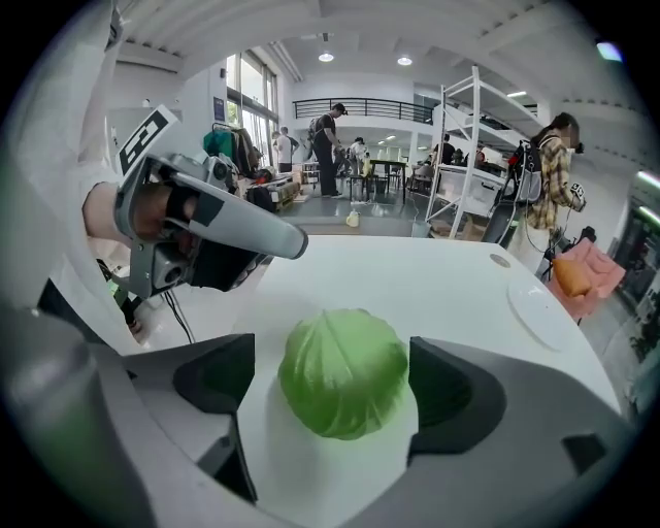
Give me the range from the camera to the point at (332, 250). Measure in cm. Roughly 32.0cm.
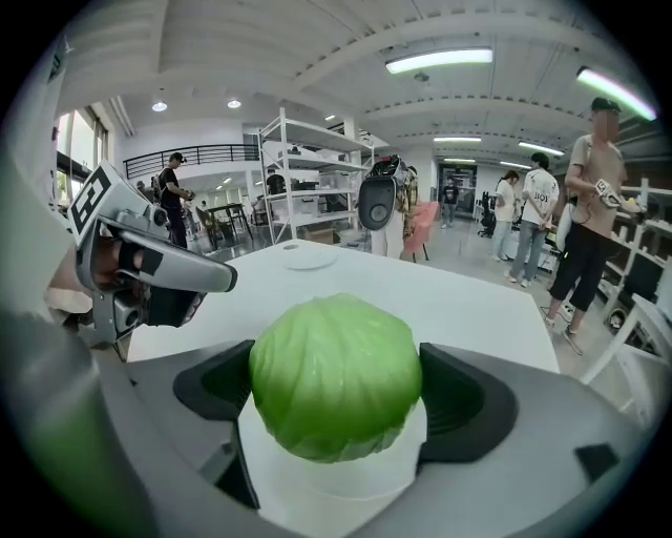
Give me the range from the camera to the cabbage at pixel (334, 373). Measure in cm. Roughly 6.1cm.
